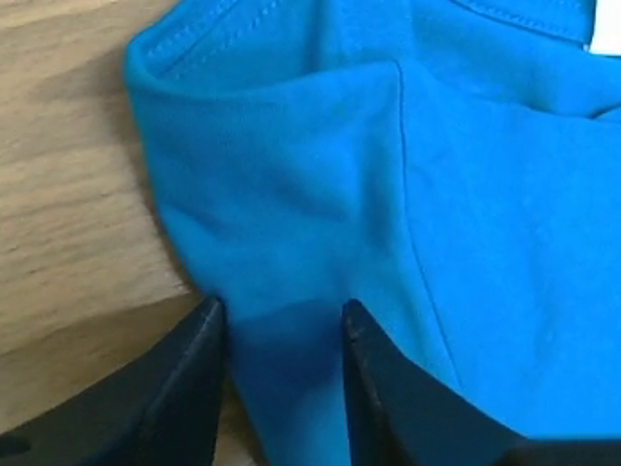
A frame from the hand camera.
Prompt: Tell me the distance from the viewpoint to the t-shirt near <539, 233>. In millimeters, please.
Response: around 175 millimeters

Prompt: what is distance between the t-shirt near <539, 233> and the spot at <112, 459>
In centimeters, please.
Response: around 13.3 centimeters

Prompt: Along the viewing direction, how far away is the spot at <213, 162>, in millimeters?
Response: around 139 millimeters

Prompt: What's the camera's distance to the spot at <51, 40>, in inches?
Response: around 5.4 inches

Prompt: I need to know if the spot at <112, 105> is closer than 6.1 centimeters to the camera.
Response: no

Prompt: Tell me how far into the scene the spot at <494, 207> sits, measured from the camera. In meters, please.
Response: around 0.168 meters

